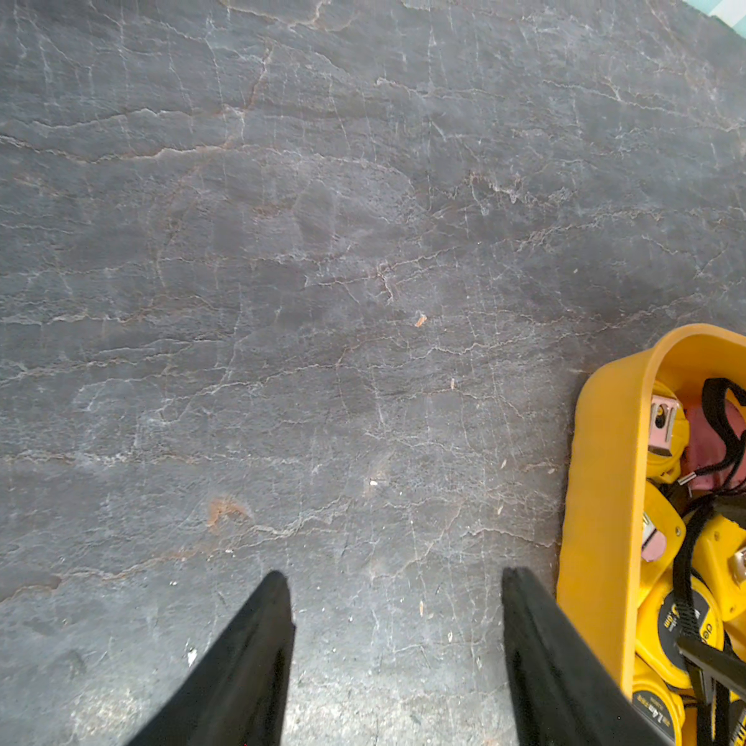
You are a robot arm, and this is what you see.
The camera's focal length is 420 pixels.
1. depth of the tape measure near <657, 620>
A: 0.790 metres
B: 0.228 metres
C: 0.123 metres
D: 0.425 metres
B
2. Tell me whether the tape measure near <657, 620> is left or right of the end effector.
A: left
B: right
B
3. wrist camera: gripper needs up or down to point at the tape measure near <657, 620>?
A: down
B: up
A
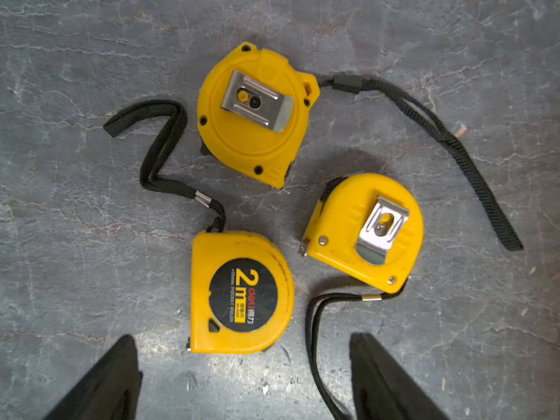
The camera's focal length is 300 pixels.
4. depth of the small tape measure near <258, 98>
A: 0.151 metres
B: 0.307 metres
A
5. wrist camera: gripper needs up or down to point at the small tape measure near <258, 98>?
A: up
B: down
A
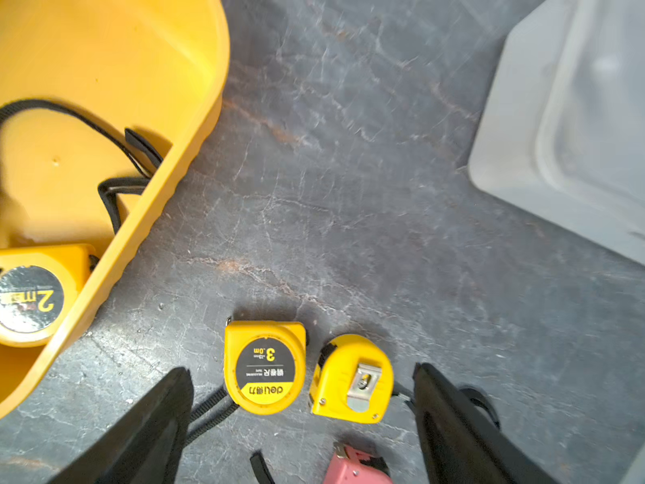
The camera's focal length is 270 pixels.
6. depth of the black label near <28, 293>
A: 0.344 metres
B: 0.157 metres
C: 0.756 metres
B
